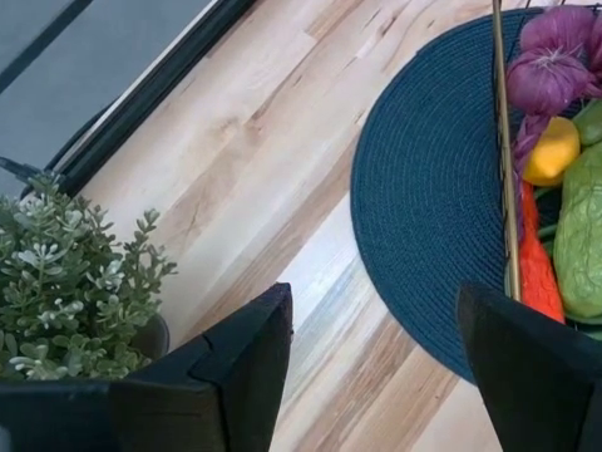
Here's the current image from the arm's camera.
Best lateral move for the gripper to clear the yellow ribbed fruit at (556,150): left.
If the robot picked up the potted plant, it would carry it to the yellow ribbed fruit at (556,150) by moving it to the right in the frame.
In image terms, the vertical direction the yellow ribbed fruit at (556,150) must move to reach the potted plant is down.
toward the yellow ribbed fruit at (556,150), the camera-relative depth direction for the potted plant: farther
